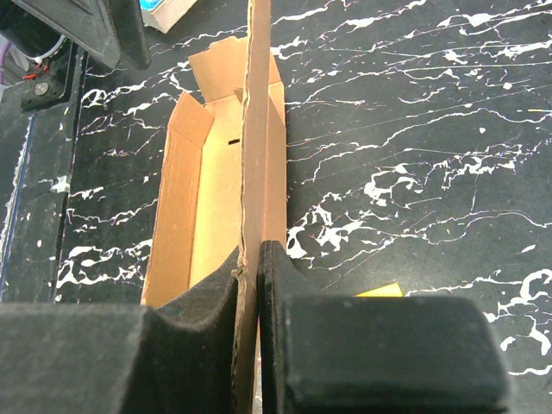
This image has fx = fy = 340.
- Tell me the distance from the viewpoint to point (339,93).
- 32.8 centimeters
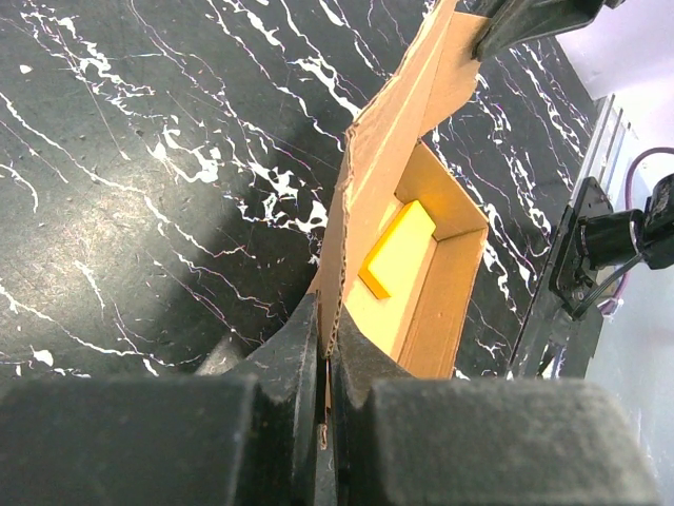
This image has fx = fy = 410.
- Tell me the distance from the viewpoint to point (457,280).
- 31.4 centimeters
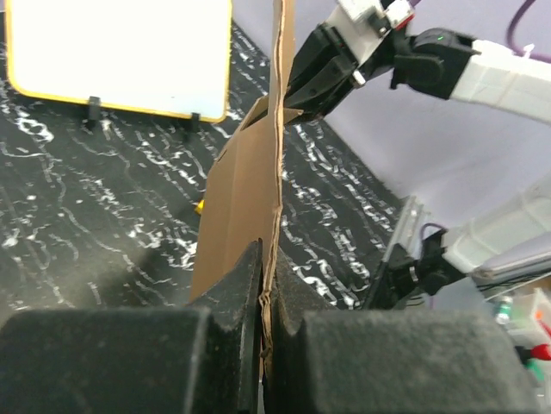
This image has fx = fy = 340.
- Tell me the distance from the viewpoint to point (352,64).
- 34.5 centimeters
